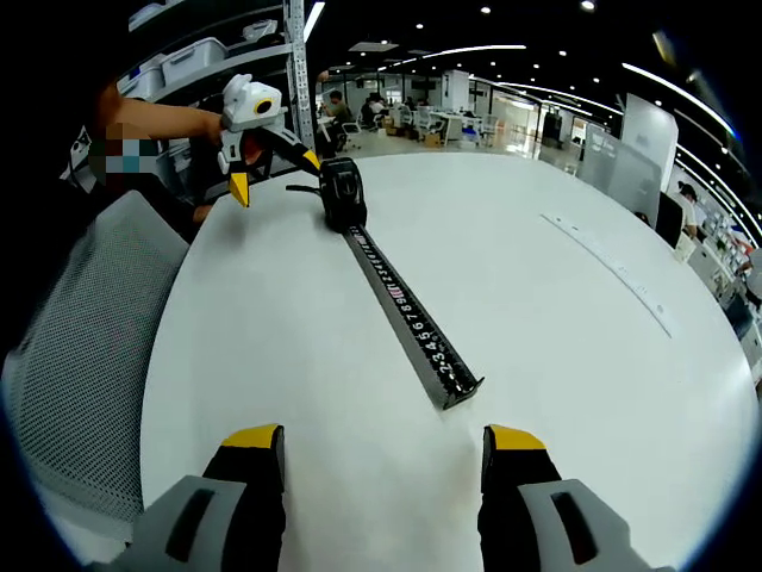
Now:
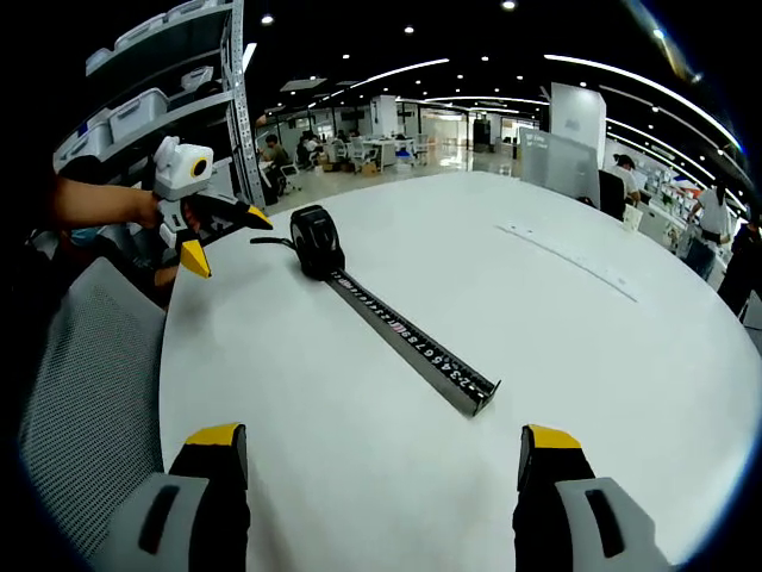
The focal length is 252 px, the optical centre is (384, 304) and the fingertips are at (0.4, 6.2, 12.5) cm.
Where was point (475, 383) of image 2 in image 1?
[456, 373]
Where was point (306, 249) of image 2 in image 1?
[328, 199]
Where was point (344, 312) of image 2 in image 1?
[351, 268]
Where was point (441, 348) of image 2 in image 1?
[432, 324]
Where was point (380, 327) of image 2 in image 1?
[379, 288]
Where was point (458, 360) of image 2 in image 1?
[447, 342]
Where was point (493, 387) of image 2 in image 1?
[474, 383]
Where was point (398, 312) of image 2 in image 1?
[401, 277]
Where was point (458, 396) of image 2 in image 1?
[434, 382]
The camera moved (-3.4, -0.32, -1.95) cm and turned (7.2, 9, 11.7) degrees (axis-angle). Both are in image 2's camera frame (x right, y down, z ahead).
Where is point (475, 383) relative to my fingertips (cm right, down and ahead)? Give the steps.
Match in image 1: (456, 373)
Lens distortion: too large to triangulate
Depth ~ 16.8 cm
Right of the camera ~ 6.6 cm
Down from the camera ~ 5.8 cm
Offset = (right, down, depth) - fingertips = (6.6, 5.8, 16.8) - (0.4, 6.2, 12.5) = (6.2, -0.4, 4.3) cm
Between the fingers? no
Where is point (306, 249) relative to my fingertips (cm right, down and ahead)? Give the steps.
Match in image 1: (328, 199)
Lens distortion: small
Without the rotation = (328, 199) rotated by (-7.2, -9, -11.7) degrees = (270, 247)
Shift in x = 270 - 306 = -36 px
Pixels from centre = 270 - 384 = -114 px
Depth = (focal length * move right - pixels from centre * move ahead) / shift = (252 * (-3.4) - (-114) * (-1.95)) / (-36) = (-856.8 - 222.3) / (-36) = -1079.1 / (-36) = 30.0 cm
Right of the camera ~ -9.7 cm
Down from the camera ~ -6.8 cm
Offset = (right, down, depth) - fingertips = (-9.7, -6.8, 30.0) - (0.4, 6.2, 12.5) = (-10.1, -13.0, 17.5) cm
Between the fingers? no
